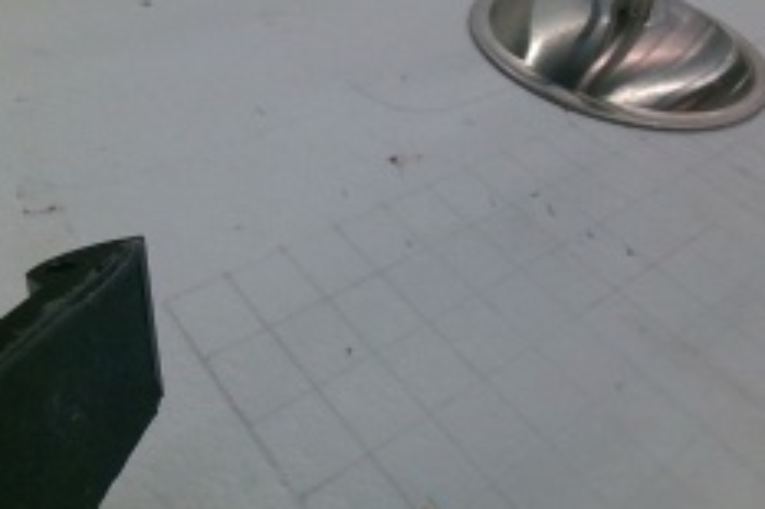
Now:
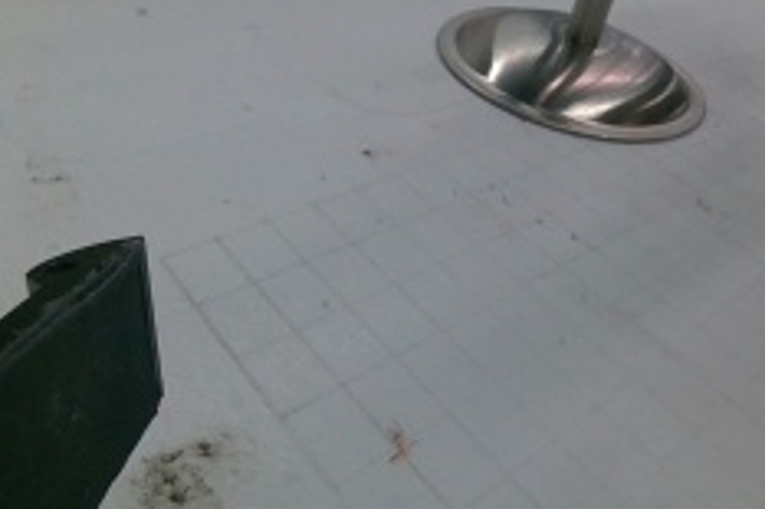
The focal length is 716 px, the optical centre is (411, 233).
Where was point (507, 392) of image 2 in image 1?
[559, 454]
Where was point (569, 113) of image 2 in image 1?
[616, 99]
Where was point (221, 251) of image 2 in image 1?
[231, 289]
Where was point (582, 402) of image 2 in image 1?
[647, 463]
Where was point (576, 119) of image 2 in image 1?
[625, 107]
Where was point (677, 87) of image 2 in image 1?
[738, 60]
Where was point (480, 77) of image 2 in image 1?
[518, 61]
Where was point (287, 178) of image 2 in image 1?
[304, 196]
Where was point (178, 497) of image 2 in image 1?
out of view
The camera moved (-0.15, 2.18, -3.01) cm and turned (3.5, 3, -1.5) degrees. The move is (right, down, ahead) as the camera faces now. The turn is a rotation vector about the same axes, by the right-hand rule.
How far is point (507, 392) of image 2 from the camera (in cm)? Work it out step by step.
Same point in image 1: (559, 454)
Lens distortion: small
With the camera's turn undone = (559, 454) rotated by (-3.5, -3, 1.5) degrees = (517, 504)
Shift in y = 504 − 392 = 112 px
Pixels from centre = 504 − 233 = 271 px
Depth = (focal length × move down − pixels from centre × move ahead) / shift = (716 × 2.18 − 271 × (-3.01)) / 112 = (1560.88 − (-815.71)) / 112 = 2376.59 / 112 = 21.2 cm
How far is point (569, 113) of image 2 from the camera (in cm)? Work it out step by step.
Same point in image 1: (616, 99)
Lens distortion: small
With the camera's turn undone = (616, 99) rotated by (-3.5, -3, 1.5) degrees = (577, 150)
Shift in y = 150 − 113 = 37 px
Pixels from centre = 150 − 233 = -83 px
Depth = (focal length × move down − pixels from centre × move ahead) / shift = (716 × 2.18 − (-83) × (-3.01)) / 37 = (1560.88 − 249.83) / 37 = 1311.05 / 37 = 35.4 cm
